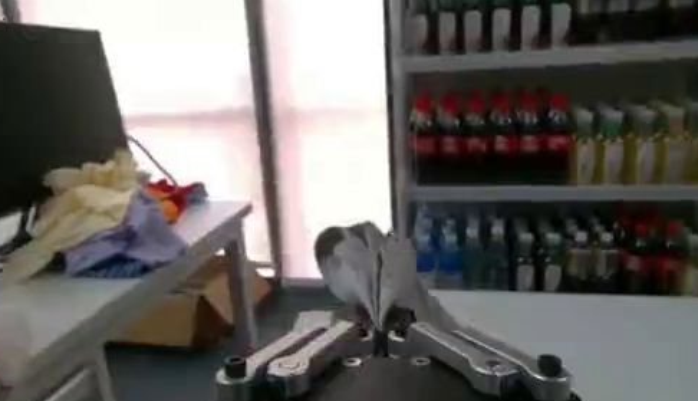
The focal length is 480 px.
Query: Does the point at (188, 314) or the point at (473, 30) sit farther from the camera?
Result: point at (188, 314)
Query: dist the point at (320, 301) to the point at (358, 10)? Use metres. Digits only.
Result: 1.27
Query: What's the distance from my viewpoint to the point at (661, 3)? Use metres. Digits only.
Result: 1.19
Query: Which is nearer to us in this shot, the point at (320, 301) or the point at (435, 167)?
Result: point at (435, 167)
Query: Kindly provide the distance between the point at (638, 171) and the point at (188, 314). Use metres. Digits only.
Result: 1.59
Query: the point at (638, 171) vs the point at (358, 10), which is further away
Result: point at (358, 10)
